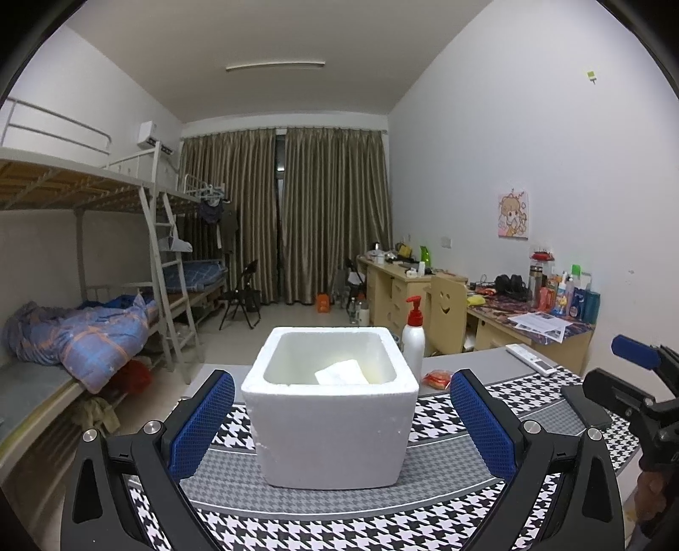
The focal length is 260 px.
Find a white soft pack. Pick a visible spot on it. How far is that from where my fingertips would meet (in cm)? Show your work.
Where the fingertips would meet: pixel (341, 363), depth ≈ 13.1 cm
White soft pack: pixel (340, 372), depth ≈ 35.7 cm
Ahead = object depth − fingertip depth = 35.7 − 13.1 = 22.6 cm
Right of the fingertips ≈ -0.1 cm
Down from the fingertips ≈ 7.4 cm
Total distance = √(ahead² + right² + down²) = √(22.6² + (-0.1)² + 7.4²) = 23.8 cm
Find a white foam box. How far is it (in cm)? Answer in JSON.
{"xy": [331, 420], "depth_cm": 23.2}
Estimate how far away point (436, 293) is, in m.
1.40
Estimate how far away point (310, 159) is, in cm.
350.5
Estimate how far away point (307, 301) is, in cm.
388.8
